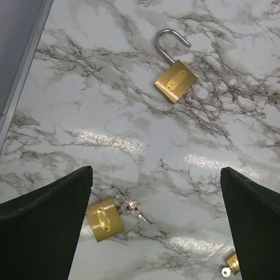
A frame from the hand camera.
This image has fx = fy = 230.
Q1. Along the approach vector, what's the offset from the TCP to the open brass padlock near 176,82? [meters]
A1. Roughly 0.253 meters.

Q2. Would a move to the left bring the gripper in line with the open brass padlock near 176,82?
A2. no

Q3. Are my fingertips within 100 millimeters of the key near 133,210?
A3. no

